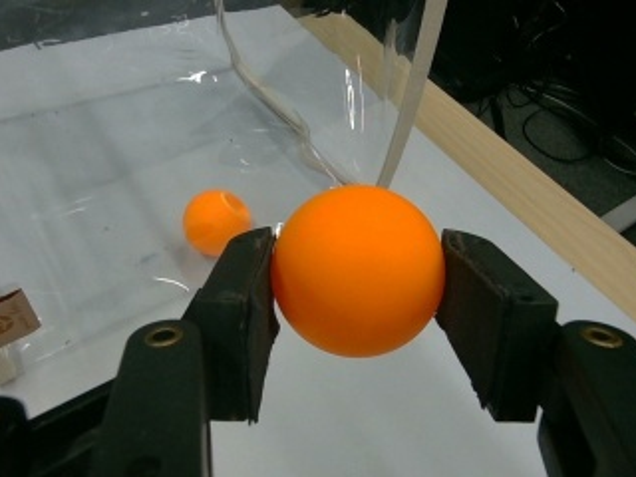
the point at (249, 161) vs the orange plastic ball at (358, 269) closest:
The orange plastic ball at (358, 269)
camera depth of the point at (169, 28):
41.1 cm
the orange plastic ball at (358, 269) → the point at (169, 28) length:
41.9 cm
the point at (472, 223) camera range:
32.6 cm
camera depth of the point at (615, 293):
33.2 cm
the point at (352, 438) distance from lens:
22.2 cm
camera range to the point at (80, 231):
26.8 cm
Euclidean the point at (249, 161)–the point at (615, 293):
30.0 cm
